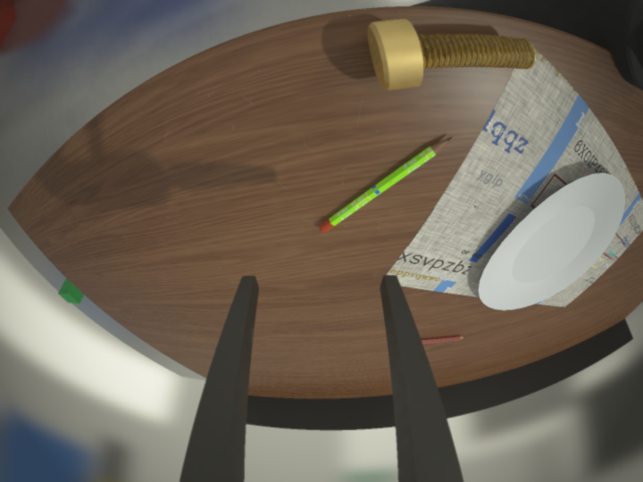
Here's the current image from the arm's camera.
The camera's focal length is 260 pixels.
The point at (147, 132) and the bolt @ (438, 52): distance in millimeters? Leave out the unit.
197
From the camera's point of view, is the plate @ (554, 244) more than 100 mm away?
Yep
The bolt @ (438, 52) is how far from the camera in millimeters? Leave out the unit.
93
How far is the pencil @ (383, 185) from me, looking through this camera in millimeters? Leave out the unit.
176
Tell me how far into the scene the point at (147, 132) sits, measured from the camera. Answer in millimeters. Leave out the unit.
150
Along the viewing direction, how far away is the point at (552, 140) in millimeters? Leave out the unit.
137
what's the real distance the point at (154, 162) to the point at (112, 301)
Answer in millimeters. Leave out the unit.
363
